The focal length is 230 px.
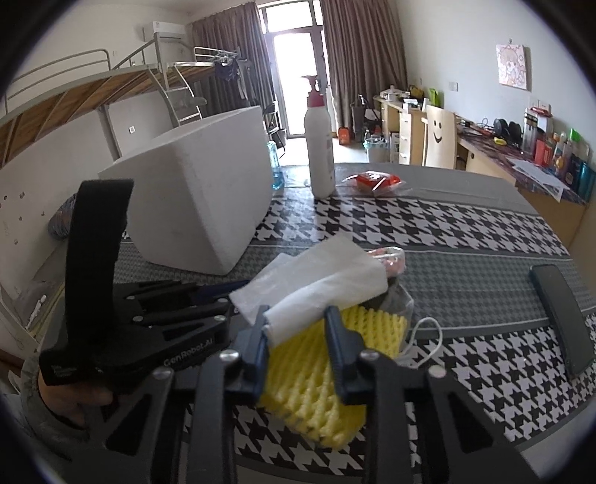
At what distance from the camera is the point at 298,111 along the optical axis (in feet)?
10.697

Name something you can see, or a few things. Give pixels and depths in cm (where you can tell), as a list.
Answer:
- yellow foam net (313, 372)
- tissue (324, 283): 13.1 cm

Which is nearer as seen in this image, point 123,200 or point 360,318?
point 123,200

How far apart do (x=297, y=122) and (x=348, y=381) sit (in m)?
4.020

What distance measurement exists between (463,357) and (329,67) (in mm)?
3814

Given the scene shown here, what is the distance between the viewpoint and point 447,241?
248mm

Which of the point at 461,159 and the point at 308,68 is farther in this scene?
the point at 308,68

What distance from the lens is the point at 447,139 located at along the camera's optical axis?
773 millimetres

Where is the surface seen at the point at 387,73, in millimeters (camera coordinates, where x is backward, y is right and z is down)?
(-2459, 1341, -2727)

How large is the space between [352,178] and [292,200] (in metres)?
0.111

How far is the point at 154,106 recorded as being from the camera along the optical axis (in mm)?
2148

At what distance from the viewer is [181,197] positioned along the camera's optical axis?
0.607 feet

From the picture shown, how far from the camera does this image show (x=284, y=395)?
89 millimetres

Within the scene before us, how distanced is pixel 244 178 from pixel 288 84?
3796 millimetres

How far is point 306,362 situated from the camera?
107 millimetres

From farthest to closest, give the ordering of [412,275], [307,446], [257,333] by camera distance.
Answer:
1. [412,275]
2. [307,446]
3. [257,333]

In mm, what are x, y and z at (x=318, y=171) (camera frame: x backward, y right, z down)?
(-332, 30, -125)

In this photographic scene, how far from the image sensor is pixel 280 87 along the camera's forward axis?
116.71 inches
